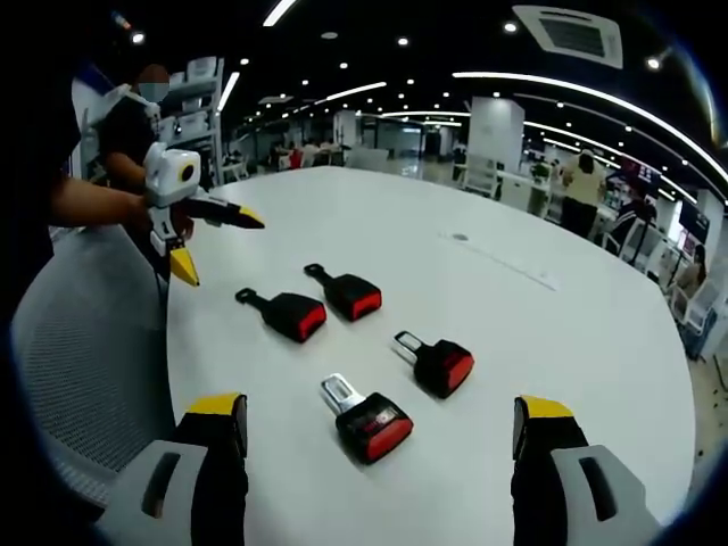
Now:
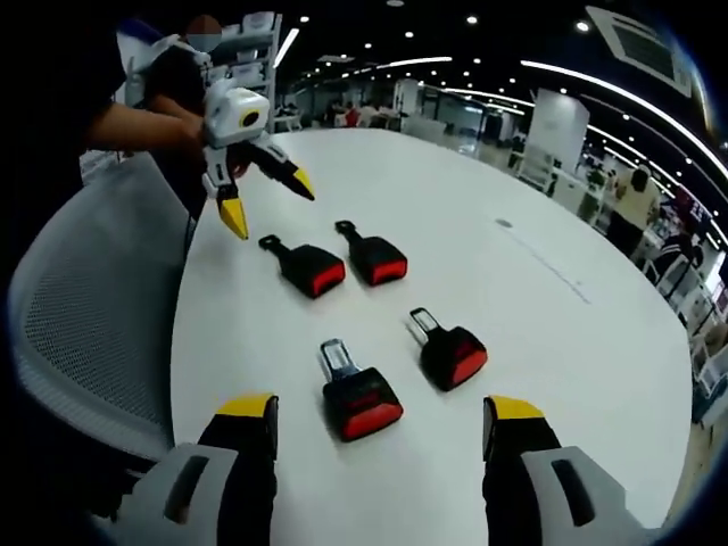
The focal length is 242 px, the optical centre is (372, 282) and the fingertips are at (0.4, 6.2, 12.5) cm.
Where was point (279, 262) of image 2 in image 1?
[260, 313]
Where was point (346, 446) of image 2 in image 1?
[370, 467]
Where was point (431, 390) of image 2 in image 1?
[431, 400]
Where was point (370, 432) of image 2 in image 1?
[389, 450]
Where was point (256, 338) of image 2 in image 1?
[257, 389]
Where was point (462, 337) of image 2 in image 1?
[447, 348]
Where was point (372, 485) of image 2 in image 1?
[404, 495]
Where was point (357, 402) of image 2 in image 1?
[370, 426]
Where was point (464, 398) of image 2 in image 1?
[461, 401]
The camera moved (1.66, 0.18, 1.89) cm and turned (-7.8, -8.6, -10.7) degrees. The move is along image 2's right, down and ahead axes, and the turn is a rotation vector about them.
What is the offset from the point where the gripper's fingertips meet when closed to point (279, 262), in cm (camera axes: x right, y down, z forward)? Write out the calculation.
In image 1: (260, 313)
Lens distortion: too large to triangulate
Depth: about 28.4 cm
Right of the camera: about -11.5 cm
Down from the camera: about -2.5 cm
From the fingertips = (right, down, depth) - fingertips = (-11.5, -2.5, 28.4) - (0.4, 6.2, 12.5) = (-11.9, -8.7, 15.9) cm
Between the fingers? no
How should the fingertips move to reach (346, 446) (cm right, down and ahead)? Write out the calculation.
In image 1: (370, 467)
Lens distortion: too large to triangulate
Depth: about 15.3 cm
Right of the camera: about -2.0 cm
Down from the camera: about 12.5 cm
From the fingertips = (right, down, depth) - fingertips = (-2.0, 12.5, 15.3) - (0.4, 6.2, 12.5) = (-2.4, 6.3, 2.8) cm
Between the fingers? no
